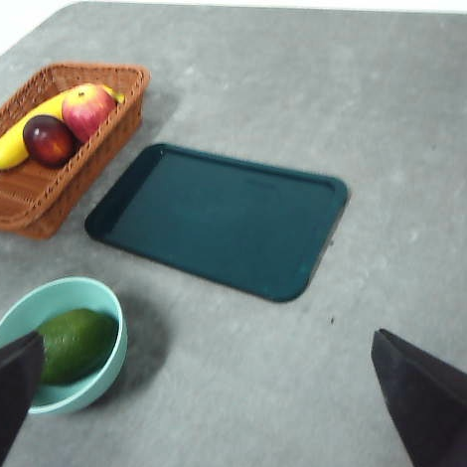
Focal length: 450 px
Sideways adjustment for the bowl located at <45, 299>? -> Left by 15.1 centimetres.
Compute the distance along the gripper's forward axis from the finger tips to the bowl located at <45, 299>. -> 26.4 centimetres.
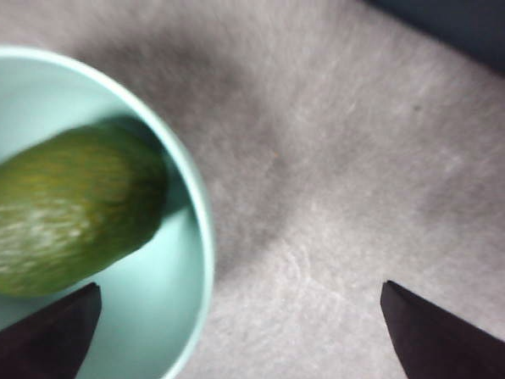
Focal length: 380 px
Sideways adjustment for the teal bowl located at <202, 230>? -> Left by 1.2 centimetres.
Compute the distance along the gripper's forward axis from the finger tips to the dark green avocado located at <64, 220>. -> 0.7 centimetres.
